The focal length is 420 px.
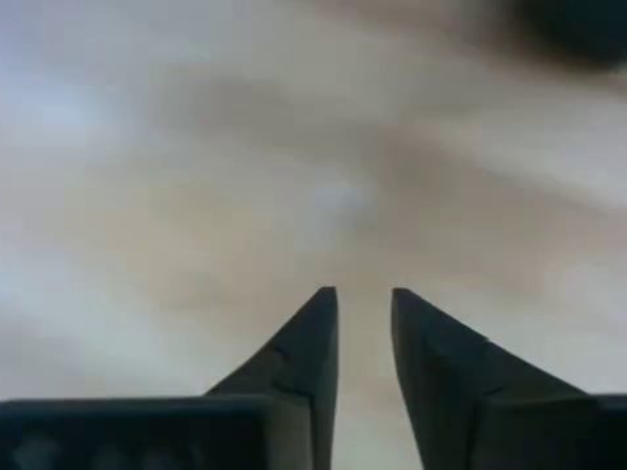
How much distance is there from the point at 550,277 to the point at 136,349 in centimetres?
16.0

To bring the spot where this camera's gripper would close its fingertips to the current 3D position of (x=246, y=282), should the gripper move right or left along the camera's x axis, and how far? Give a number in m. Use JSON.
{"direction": "left", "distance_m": 0.041}

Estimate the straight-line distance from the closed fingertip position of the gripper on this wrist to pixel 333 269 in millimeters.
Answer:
50

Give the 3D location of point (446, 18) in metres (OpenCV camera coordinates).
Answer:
(0.045, -0.074, 0.143)

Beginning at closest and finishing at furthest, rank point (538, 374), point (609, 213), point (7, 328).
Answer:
point (538, 374)
point (609, 213)
point (7, 328)

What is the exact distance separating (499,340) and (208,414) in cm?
14.0

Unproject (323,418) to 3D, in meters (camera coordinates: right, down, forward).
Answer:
(0.002, 0.029, 0.067)

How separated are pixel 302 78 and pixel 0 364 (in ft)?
0.565

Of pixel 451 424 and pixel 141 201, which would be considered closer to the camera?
pixel 451 424

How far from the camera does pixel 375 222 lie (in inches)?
6.05

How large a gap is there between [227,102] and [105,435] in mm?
139

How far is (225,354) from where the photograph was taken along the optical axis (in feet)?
0.551

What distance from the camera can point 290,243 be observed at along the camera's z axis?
0.159 metres

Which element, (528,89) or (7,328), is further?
(7,328)

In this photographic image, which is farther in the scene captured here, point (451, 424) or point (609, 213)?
point (609, 213)

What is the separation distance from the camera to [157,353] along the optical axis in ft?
0.566

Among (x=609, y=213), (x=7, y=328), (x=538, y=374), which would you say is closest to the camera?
(x=538, y=374)

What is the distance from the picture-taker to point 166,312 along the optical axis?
17.0 centimetres

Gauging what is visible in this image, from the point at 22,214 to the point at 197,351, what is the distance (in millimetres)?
90

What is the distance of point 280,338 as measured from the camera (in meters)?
0.076

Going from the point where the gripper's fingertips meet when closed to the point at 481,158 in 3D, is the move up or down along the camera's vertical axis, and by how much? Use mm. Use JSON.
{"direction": "up", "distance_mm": 45}

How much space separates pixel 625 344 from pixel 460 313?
58 millimetres

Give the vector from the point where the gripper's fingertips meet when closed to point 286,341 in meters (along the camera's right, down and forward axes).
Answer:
(-0.021, 0.000, -0.034)

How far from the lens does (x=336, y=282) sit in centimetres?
15.8

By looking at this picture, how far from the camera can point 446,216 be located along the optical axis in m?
0.149

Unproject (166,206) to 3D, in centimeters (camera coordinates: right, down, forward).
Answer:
(-5.6, -1.1, 16.6)

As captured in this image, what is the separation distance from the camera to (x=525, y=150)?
143 mm
